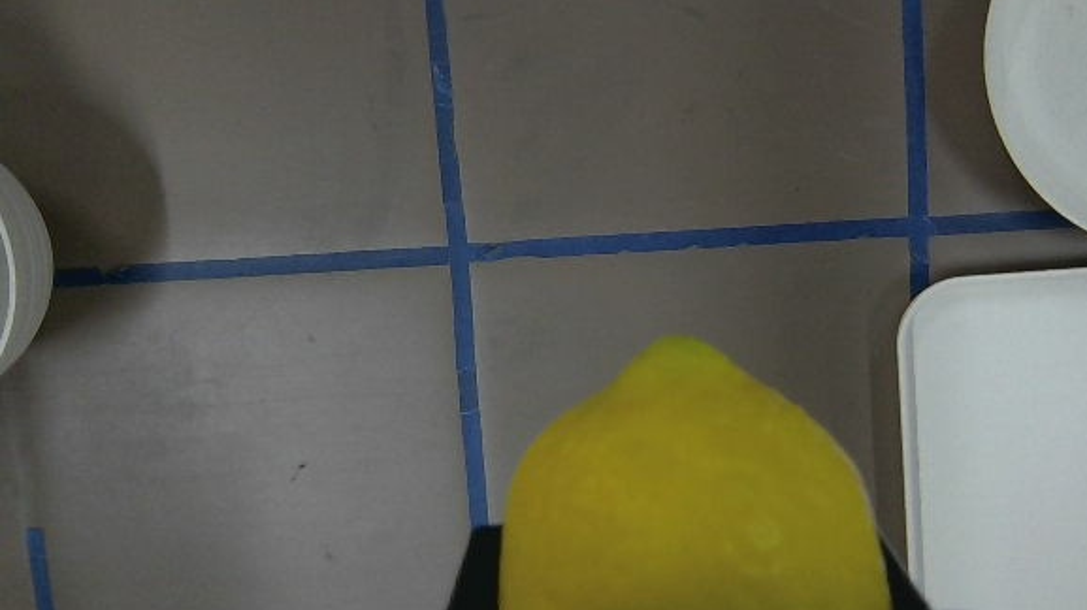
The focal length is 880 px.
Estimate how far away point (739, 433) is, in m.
0.129
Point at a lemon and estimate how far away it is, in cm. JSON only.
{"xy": [692, 563], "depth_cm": 11.6}
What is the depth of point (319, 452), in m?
0.473
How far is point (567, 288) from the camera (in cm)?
45.9
